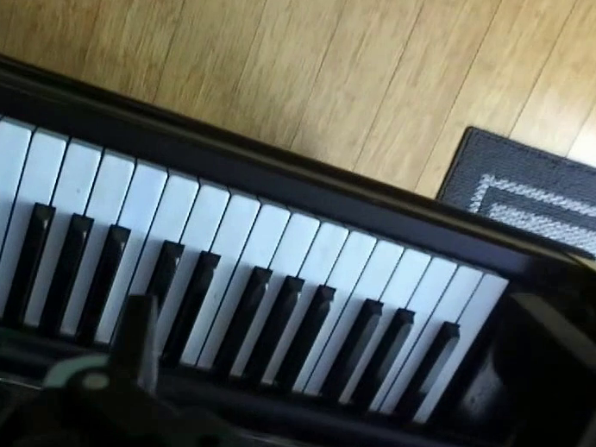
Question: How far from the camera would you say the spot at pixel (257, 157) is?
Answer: Around 47.7 cm.

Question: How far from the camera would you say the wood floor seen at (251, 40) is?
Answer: Around 111.4 cm.

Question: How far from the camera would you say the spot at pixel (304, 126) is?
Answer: Around 118.0 cm.

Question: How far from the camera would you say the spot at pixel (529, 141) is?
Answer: Around 129.0 cm.

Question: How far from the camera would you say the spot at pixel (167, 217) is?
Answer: Around 44.0 cm.

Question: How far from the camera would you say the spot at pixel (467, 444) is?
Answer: Around 55.7 cm.

